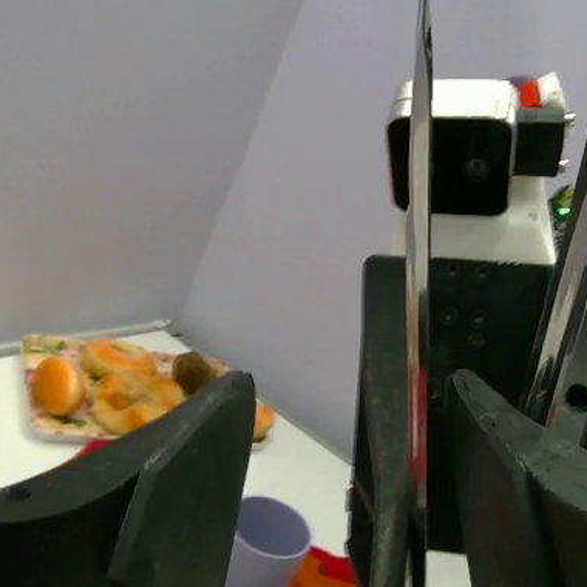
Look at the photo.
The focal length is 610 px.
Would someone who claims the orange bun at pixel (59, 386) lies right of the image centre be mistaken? yes
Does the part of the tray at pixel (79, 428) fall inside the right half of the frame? no
